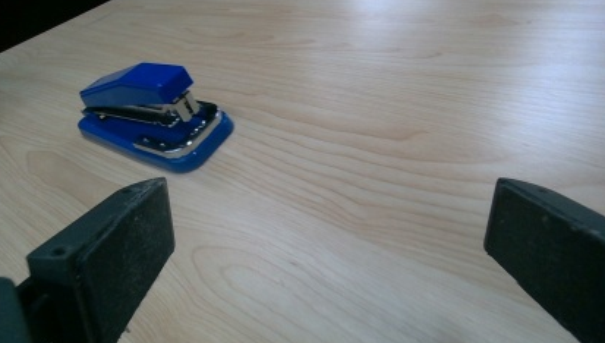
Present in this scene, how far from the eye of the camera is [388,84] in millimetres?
239

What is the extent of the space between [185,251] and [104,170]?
11.0 cm

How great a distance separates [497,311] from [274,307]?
0.09 metres

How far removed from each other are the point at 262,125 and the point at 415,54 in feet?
0.46

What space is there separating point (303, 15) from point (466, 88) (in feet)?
0.71

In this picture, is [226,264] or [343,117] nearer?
[226,264]

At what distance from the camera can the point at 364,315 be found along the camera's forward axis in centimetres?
12.9

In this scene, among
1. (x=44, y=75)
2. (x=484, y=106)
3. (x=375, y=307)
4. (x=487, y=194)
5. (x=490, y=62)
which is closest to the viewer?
(x=375, y=307)

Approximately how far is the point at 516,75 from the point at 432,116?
0.07m

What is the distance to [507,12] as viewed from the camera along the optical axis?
0.28 metres

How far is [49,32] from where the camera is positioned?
0.49 m

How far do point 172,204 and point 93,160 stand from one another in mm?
96

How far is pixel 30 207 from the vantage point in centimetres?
21.7

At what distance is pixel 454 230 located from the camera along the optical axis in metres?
0.15

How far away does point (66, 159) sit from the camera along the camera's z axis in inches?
9.79

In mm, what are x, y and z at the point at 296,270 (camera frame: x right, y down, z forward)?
(-3, 46, 149)

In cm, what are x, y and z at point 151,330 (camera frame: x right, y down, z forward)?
(-6.8, 7.2, 14.3)

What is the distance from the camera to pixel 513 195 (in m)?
0.08

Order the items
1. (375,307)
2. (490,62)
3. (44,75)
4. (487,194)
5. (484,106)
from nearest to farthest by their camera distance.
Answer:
(375,307)
(487,194)
(484,106)
(490,62)
(44,75)

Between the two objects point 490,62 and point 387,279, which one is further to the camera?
point 490,62

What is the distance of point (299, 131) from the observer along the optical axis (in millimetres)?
219

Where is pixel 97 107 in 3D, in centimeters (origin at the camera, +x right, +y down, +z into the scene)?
(-16.0, -5.0, 24.6)

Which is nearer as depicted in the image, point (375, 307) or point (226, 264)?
point (375, 307)
